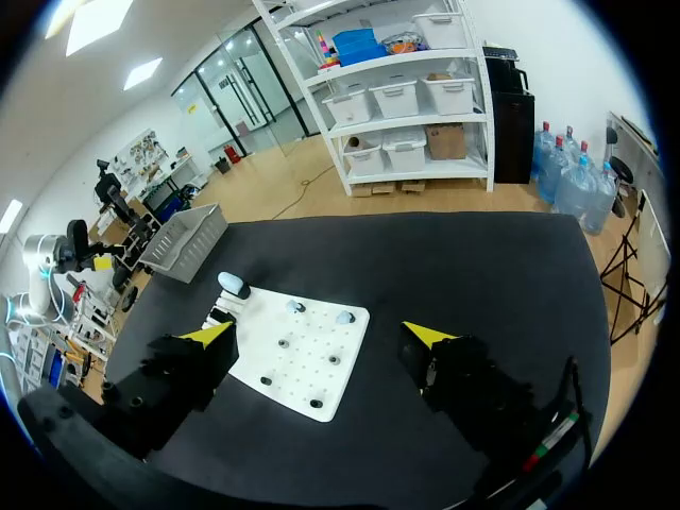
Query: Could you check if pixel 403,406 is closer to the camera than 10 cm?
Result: nope
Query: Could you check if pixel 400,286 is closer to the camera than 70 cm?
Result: yep
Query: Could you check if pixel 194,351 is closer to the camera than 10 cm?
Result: yep
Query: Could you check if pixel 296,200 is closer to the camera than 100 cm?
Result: nope
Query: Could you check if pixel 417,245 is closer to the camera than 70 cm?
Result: yep
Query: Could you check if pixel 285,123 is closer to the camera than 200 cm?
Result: nope
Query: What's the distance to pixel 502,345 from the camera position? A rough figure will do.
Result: 18 cm
